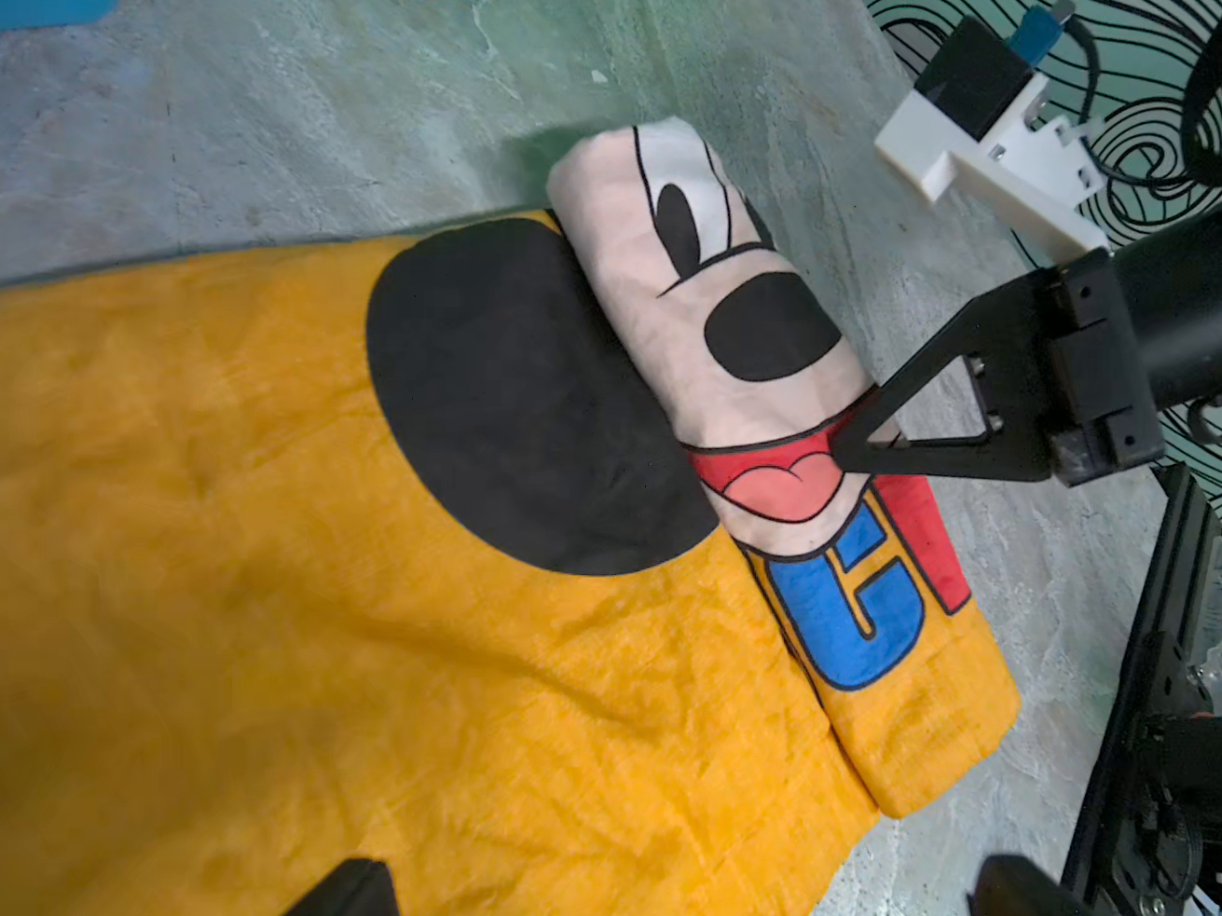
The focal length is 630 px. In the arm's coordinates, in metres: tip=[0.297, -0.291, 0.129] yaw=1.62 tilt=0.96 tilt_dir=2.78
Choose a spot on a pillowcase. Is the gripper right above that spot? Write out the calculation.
Pillowcase: at (188, 542)
Going straight down, the gripper lands at: (494, 836)
Offset right in the picture: about -0.092 m
Offset up in the picture: about 0.072 m
Picture right, in the arm's axes = (cos(yaw), sin(yaw)) = (cos(1.62), sin(1.62)) = (-0.049, 0.999)
Picture up, in the arm's axes = (-sin(yaw), cos(yaw)) = (-0.999, -0.049)
Move = offset right * picture right + offset up * picture up = -0.092 * (-0.049, 0.999) + 0.072 * (-0.999, -0.049) = (-0.067, -0.095) m
New position = tip + move = (0.297, -0.291) + (-0.067, -0.095) = (0.230, -0.386) m
Length of the move = sqrt((-0.067)^2 + (-0.095)^2) = 0.116 m
Lined up (within 0.02 m)? 0.116 >= 0.02, so no
